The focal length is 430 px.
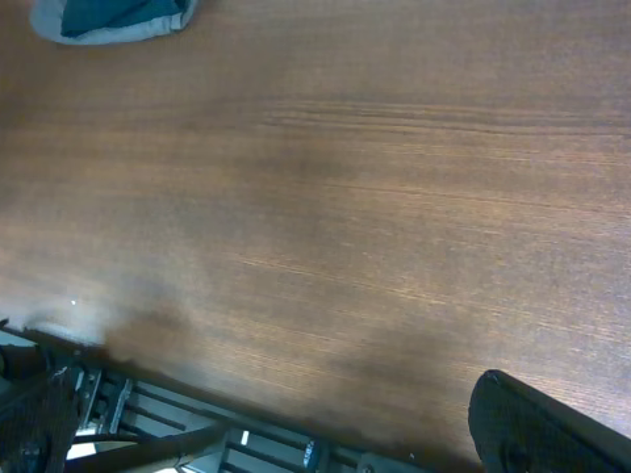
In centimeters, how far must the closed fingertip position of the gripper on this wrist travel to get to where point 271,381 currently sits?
36.2

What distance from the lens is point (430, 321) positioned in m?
0.411

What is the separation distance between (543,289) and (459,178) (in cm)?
12.9

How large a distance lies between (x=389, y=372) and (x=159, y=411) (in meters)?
0.246

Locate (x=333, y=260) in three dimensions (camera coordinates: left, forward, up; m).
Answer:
(-0.017, 0.456, -0.026)

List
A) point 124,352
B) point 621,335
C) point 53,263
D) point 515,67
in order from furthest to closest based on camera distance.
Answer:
point 53,263
point 124,352
point 515,67
point 621,335

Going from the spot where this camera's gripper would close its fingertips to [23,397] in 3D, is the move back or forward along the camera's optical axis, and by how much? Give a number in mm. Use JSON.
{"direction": "back", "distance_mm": 23}

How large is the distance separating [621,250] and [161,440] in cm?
42.3

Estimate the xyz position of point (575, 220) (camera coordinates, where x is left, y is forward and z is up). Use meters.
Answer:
(-0.231, 0.404, 0.015)

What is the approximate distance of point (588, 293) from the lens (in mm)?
383

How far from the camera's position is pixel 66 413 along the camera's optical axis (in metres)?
0.087

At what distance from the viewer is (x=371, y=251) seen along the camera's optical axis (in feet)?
1.467

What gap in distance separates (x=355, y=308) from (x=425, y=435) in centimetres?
12.8

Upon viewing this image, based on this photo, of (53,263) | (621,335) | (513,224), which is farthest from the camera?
(53,263)

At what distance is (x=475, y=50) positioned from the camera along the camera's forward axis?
48.1 centimetres

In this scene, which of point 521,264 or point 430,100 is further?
point 430,100

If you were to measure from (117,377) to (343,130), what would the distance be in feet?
1.269

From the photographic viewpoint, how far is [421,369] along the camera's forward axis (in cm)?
40.1

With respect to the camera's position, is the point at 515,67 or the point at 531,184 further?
the point at 515,67

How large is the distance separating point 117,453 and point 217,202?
30.0 cm

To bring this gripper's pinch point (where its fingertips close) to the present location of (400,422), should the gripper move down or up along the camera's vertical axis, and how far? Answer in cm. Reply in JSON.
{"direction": "down", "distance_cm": 13.3}

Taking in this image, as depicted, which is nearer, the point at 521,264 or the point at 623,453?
the point at 623,453

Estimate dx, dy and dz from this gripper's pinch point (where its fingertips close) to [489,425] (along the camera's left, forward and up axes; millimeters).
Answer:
(-46, -2, -5)

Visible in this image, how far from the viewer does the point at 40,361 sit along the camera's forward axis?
0.464m

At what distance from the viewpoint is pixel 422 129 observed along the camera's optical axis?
0.471 metres

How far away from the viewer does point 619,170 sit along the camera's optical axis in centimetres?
40.6

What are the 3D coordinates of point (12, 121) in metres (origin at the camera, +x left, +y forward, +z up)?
(0.532, 0.695, 0.203)
